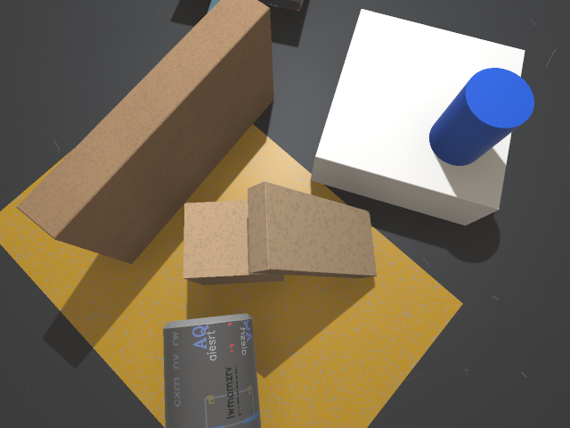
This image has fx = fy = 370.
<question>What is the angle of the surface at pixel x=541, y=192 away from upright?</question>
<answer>90 deg</answer>
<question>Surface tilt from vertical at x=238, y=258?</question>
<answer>90 deg</answer>
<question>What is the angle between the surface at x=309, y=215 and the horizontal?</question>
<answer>45 deg</answer>
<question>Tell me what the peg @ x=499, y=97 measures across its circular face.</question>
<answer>4.9 centimeters</answer>
